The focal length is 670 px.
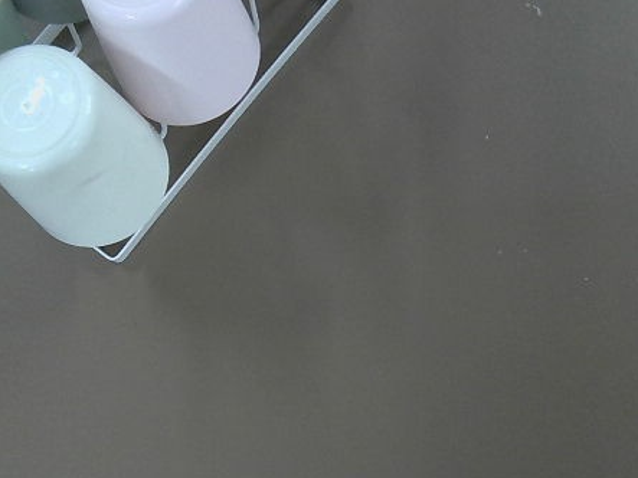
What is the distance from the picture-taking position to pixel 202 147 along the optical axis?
42.6 centimetres

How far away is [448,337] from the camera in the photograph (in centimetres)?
41.6

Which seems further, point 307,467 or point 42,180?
point 307,467

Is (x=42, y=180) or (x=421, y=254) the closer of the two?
(x=42, y=180)

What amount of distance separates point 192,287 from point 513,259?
201 millimetres

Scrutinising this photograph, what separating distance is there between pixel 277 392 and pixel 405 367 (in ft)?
0.26

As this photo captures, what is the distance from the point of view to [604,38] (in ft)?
1.48

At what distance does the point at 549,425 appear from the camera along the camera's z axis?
0.41m

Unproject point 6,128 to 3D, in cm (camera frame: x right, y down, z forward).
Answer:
(-12.3, -4.3, 25.9)

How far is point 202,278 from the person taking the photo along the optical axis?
414 millimetres

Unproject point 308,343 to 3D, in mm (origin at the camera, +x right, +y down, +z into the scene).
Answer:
(-6, 65, 411)

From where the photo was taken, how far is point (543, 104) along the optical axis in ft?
1.45

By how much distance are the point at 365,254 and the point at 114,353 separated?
0.17 metres

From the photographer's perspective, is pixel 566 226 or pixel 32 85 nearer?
pixel 32 85

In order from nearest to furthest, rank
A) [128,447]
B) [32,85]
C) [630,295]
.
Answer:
[32,85] < [128,447] < [630,295]

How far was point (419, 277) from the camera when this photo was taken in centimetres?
42.1

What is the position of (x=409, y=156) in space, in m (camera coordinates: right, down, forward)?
(0.057, -0.052, 0.432)

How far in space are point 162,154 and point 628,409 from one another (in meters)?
0.32

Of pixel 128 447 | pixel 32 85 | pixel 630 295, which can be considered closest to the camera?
pixel 32 85

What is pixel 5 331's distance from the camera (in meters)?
0.40

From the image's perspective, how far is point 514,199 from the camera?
1.415 feet

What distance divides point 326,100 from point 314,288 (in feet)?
0.40

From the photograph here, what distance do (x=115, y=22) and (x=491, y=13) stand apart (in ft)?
0.87
